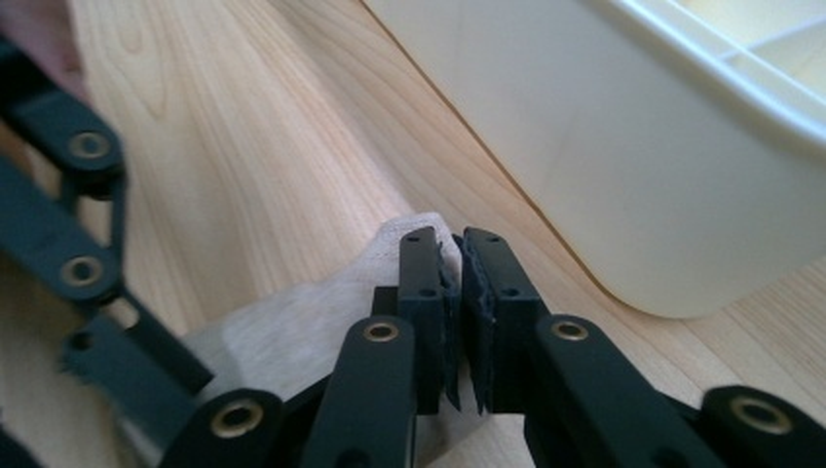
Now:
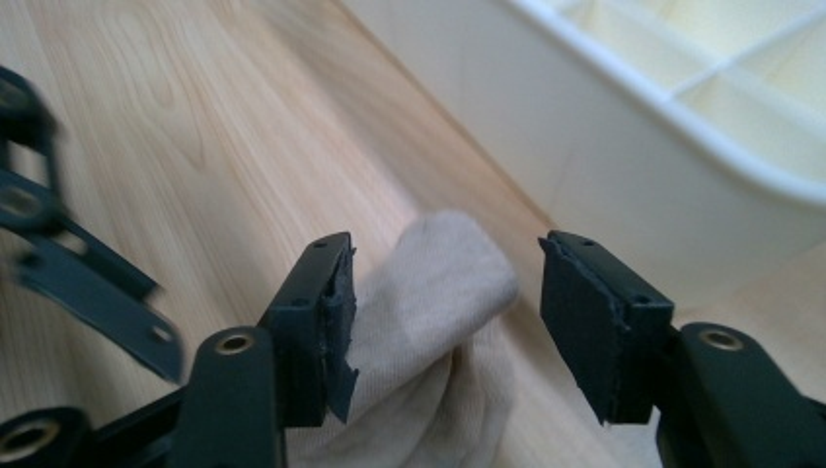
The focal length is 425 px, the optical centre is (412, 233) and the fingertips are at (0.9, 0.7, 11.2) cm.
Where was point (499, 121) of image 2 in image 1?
[491, 89]
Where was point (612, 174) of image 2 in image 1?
[615, 143]
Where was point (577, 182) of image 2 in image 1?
[573, 158]
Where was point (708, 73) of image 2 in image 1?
[735, 53]
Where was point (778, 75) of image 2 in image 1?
[800, 73]
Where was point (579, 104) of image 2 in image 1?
[583, 52]
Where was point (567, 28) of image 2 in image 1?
out of view
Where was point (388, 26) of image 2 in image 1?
out of view
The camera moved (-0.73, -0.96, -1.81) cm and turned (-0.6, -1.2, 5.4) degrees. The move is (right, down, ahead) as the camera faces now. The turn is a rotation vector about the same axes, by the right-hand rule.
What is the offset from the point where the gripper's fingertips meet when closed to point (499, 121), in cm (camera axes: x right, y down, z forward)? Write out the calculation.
Same point in image 1: (491, 89)
Lens distortion: small
Without the rotation = (491, 89) rotated by (0.6, 1.2, -5.4) degrees = (486, 76)
Shift in y = 76 - 121 = -45 px
Pixels from centre = 76 - 233 = -157 px
Depth = (focal length · move down - pixels from centre · move ahead) / shift = (425 · (-0.96) - (-157) · (-1.81)) / (-45) = (-408 - 284.17) / (-45) = -692.17 / (-45) = 15.4 cm
Right of the camera = (x - centre x) · depth / focal length = (499 - 412) · 15.4 / 425 = 3.2 cm
Down from the camera = (y - centre y) · depth / focal length = (121 - 233) · 15.4 / 425 = -4.1 cm
Offset = (right, down, depth) - fingertips = (3.2, -4.1, 15.4) - (0.9, 0.7, 11.2) = (2.3, -4.8, 4.2) cm
Between the fingers? no
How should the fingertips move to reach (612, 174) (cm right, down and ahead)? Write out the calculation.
Same point in image 1: (615, 143)
Lens distortion: small
Without the rotation = (615, 143) rotated by (0.6, 1.2, -5.4) degrees = (617, 118)
Shift in y = 118 - 174 = -56 px
Pixels from centre = 118 - 233 = -115 px
Depth = (focal length · move down - pixels from centre · move ahead) / shift = (425 · (-0.96) - (-115) · (-1.81)) / (-56) = (-408 - 208.15) / (-56) = -616.15 / (-56) = 11.0 cm
Right of the camera = (x - centre x) · depth / focal length = (612 - 412) · 11.0 / 425 = 5.2 cm
Down from the camera = (y - centre y) · depth / focal length = (174 - 233) · 11.0 / 425 = -1.5 cm
Offset = (right, down, depth) - fingertips = (5.2, -1.5, 11.0) - (0.9, 0.7, 11.2) = (4.3, -2.2, -0.2) cm
Between the fingers? no
